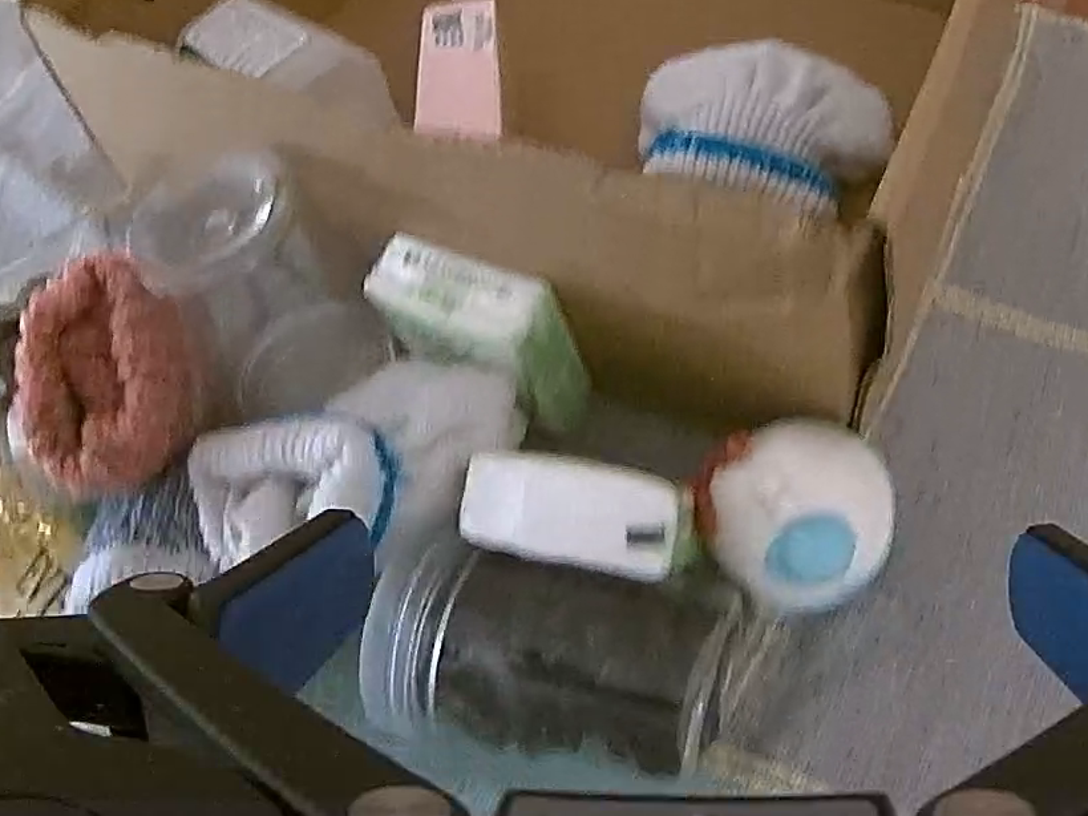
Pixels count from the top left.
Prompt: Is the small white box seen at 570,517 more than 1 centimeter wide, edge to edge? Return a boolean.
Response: true

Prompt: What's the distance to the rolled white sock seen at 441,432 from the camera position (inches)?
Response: Depth: 8.5 inches.

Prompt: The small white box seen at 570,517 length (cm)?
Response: around 5.0 centimeters

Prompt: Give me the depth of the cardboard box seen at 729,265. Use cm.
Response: The cardboard box seen at 729,265 sits about 20.1 centimeters away.

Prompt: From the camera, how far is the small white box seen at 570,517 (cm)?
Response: The camera is 20.0 centimeters from the small white box seen at 570,517.

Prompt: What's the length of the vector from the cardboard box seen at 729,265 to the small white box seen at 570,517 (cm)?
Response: Somewhere around 6.1 centimeters.

